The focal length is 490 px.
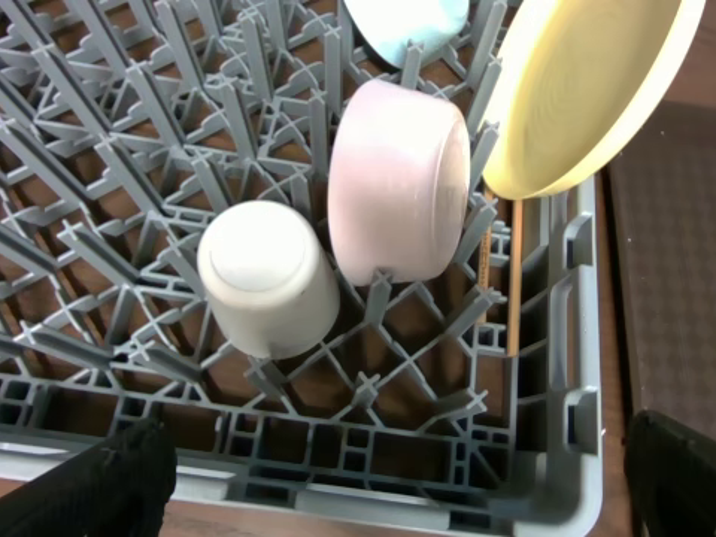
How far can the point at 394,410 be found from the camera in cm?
31.0

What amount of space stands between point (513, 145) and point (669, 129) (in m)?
0.176

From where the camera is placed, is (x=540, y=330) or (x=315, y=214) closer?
(x=540, y=330)

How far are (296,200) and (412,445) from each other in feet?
0.606

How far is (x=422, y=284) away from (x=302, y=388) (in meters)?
0.106

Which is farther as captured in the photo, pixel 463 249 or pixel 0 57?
pixel 0 57

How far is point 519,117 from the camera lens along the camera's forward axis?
342 mm

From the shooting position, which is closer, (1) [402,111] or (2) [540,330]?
(1) [402,111]

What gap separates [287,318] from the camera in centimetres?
24.5

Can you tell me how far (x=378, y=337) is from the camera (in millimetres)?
325

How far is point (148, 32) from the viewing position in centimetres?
41.1

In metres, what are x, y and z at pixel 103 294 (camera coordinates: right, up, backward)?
(-0.167, -0.017, -0.331)

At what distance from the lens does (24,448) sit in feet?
0.734

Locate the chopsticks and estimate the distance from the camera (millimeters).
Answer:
(513,284), 328 millimeters

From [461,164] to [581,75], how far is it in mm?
102

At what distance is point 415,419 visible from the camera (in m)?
0.308

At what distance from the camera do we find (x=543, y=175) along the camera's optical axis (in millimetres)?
288

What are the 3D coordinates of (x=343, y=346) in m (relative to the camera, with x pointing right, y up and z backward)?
(-0.009, -0.052, -0.323)
